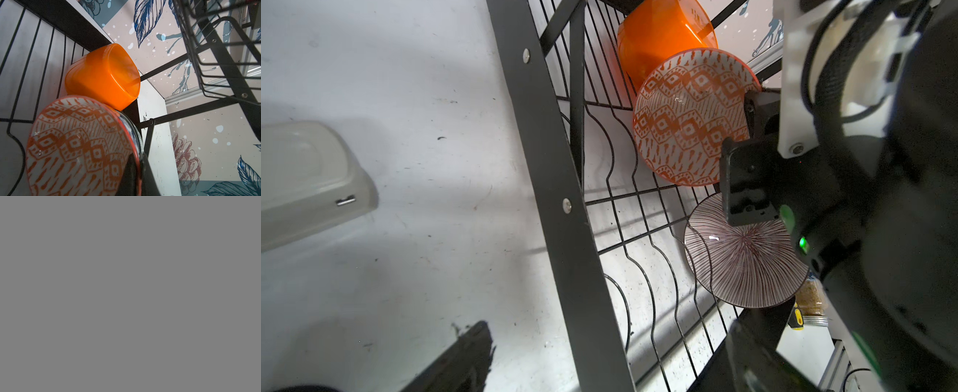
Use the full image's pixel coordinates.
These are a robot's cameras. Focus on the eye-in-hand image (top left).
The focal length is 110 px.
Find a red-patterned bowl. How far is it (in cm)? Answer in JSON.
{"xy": [79, 146], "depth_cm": 13.7}
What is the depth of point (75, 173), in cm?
12.9
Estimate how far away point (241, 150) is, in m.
0.48
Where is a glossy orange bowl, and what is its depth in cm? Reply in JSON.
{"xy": [103, 74], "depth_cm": 14.9}
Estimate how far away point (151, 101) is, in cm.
51.5
